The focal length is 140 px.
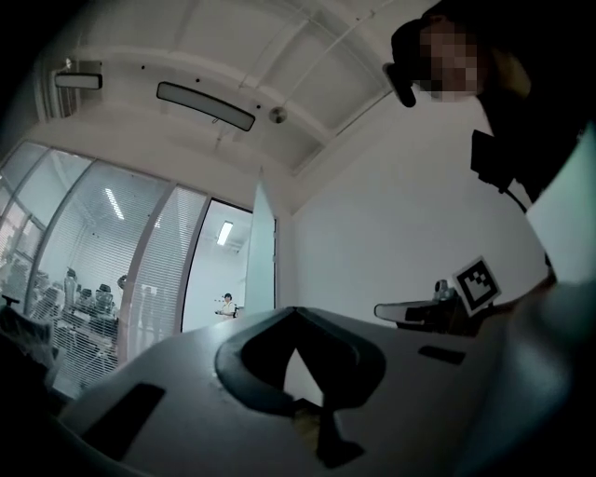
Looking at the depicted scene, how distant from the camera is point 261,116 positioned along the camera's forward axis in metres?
1.776

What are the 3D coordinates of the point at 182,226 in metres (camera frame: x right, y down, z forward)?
(-1.101, -0.110, 1.133)

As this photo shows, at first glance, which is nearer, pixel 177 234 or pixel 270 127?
pixel 177 234

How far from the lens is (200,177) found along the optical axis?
142.4 cm

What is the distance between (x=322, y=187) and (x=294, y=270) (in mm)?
1187

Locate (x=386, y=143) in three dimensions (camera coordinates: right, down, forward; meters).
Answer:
(0.850, -0.917, 1.065)

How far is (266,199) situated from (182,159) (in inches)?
50.12

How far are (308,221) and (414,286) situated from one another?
1.315 metres

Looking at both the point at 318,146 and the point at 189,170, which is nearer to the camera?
the point at 189,170

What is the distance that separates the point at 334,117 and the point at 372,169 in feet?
4.641

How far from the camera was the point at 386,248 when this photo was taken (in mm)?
901

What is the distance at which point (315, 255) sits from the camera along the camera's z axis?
1.483 metres

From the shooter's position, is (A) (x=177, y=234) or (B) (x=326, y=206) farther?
(B) (x=326, y=206)

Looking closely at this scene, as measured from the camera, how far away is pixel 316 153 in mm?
2296

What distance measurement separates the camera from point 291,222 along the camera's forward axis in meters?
2.056

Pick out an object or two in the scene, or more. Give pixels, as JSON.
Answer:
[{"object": "person", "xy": [225, 304]}, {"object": "glass door", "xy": [262, 252]}]

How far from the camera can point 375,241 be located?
0.984 m

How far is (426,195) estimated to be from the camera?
0.728 metres
